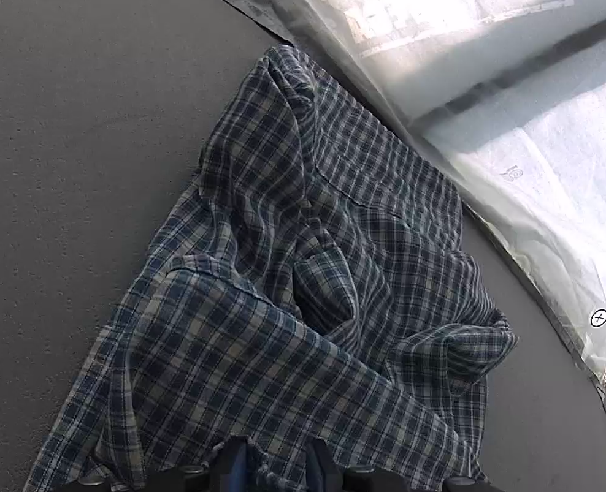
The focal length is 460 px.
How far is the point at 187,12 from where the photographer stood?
0.276 meters

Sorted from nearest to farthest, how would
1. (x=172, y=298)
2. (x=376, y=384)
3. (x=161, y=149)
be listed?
1. (x=172, y=298)
2. (x=376, y=384)
3. (x=161, y=149)

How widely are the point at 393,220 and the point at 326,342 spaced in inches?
5.32

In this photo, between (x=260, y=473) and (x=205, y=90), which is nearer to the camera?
(x=260, y=473)

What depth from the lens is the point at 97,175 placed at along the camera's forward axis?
19.4cm

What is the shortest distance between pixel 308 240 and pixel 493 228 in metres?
0.270

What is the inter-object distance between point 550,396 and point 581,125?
0.287m

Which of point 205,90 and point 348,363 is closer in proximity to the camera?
point 348,363

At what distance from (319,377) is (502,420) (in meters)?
0.256

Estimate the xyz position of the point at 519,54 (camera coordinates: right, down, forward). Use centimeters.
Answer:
(15.9, -15.0, 29.7)

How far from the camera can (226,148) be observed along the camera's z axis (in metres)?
0.204

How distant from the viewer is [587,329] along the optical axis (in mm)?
508

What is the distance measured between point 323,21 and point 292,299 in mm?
238

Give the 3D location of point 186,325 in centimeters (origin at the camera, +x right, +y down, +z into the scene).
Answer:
(-3.8, 2.6, 14.8)

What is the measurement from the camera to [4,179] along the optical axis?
16.4 centimetres

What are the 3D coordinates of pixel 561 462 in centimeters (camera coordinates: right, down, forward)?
(29.3, 22.2, 41.2)

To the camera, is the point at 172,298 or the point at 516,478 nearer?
the point at 172,298

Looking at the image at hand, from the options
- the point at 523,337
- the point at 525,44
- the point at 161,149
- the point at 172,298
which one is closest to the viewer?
the point at 172,298

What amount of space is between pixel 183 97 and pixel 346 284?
139 mm

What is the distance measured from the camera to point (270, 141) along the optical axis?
203mm

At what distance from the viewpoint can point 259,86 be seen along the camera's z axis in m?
0.203

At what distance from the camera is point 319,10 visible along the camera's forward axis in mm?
331

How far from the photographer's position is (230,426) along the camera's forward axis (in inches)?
5.89
